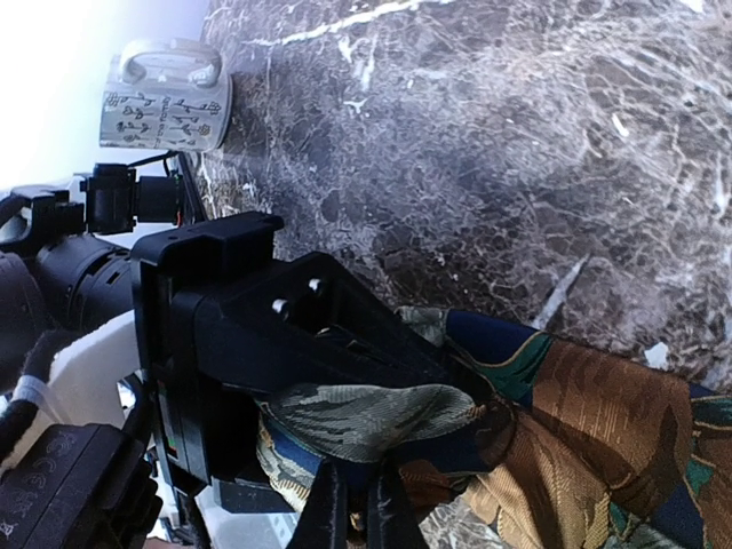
- checking depth order, the spot at (52, 160) or the spot at (444, 431) nearer the camera?
- The spot at (444, 431).
- checking depth order, the spot at (581, 217) or the spot at (73, 310) nearer the camera?
- The spot at (581, 217).
- checking depth order, the spot at (253, 175) or the spot at (502, 500) nearer the camera?
- The spot at (502, 500).
- The spot at (73, 310) is how far from the spot at (52, 160), in mm?
- Around 604 millimetres.
- Work out how far the spot at (366, 291) is from the camera's viewpoint. I need it in mm.
- Around 128 millimetres.
- What's the straight distance from the spot at (366, 291) over to the spot at (502, 500), in mm?
- Around 79 millimetres.
- What is the true 3D distance from the spot at (253, 175) to the spot at (581, 217), in mm?
- Around 241 millimetres.
